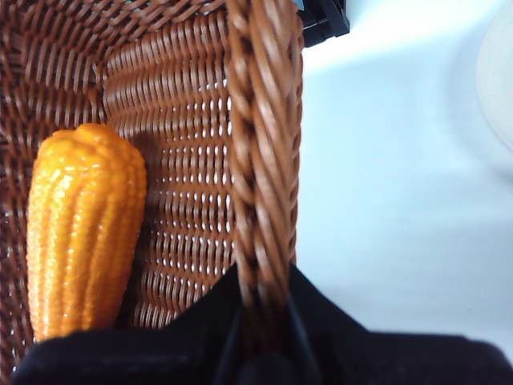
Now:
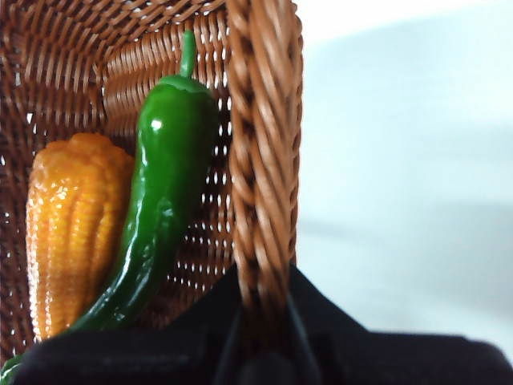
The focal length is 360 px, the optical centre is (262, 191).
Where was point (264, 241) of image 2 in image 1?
moved
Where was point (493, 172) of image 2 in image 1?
[335, 274]
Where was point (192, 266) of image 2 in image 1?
moved
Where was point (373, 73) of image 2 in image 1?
hidden
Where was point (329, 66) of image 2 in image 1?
hidden
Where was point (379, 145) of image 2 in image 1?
hidden
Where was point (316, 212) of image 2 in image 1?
hidden
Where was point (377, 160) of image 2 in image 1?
hidden
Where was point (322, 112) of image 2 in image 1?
hidden
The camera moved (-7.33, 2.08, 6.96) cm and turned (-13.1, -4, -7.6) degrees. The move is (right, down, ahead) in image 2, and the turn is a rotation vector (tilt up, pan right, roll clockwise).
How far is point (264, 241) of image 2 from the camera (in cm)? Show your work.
Same point in image 1: it moved, so can't triangulate
Estimated depth ~ 9.3 cm
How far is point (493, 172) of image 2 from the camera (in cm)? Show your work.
Same point in image 1: (335, 274)
Lens distortion: small
With the camera's turn undone = (335, 274) rotated by (13.1, 4, 7.6) degrees = (353, 201)
Parallax in x = 353 - 493 = -140 px
Pixels from centre = 353 - 262 = 91 px
Depth = (focal length * move right - pixels from centre * move ahead) / parallax = (360 * (-7.33) - 91 * 6.96) / (-140) = (-2638.8 - 633.36) / (-140) = -3272.16 / (-140) = 23.4 cm
